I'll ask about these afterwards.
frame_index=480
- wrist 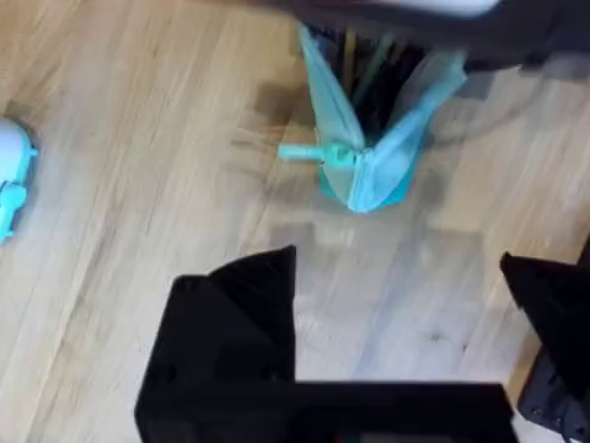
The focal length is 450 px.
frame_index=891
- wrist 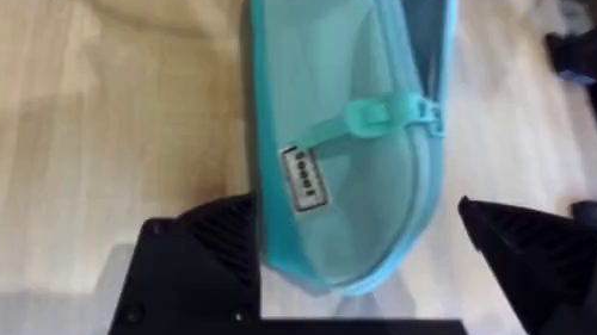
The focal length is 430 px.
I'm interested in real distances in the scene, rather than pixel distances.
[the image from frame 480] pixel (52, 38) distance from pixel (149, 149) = 15 centimeters
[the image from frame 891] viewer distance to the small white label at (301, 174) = 22 centimeters
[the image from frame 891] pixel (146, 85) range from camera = 24 centimeters
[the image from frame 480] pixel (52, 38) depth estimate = 44 centimeters
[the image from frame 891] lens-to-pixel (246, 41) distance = 27 centimeters
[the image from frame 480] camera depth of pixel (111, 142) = 44 centimeters
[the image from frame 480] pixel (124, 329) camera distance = 45 centimeters
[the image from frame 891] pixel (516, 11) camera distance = 42 centimeters
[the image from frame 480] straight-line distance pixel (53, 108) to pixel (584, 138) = 50 centimeters
